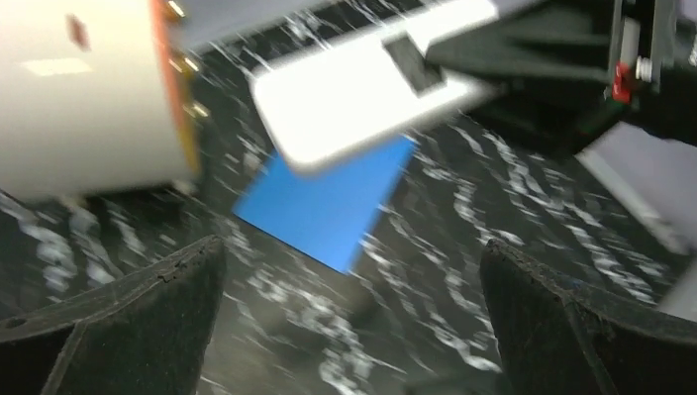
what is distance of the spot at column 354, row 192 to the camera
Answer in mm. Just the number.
588
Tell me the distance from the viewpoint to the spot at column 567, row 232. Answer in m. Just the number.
0.629
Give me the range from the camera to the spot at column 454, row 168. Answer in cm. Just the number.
64.5
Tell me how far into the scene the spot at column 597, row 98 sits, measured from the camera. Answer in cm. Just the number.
18.6
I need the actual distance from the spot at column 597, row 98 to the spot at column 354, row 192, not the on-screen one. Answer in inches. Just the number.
16.4
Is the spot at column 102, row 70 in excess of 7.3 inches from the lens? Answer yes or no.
Yes.
